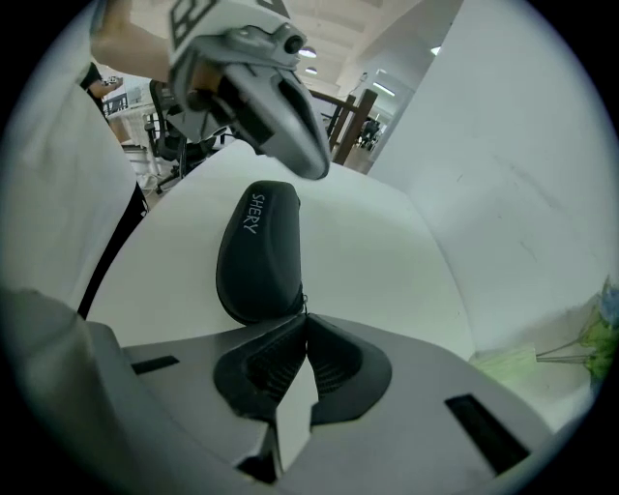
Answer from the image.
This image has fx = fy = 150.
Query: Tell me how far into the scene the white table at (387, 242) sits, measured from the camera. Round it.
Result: About 25cm
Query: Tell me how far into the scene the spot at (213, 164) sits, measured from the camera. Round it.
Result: About 24cm
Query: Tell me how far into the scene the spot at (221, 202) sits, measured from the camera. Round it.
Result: About 19cm
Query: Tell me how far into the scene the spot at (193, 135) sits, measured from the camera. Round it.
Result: About 10cm
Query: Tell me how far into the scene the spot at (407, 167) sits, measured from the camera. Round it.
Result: About 49cm
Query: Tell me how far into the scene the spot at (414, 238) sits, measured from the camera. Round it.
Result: About 29cm
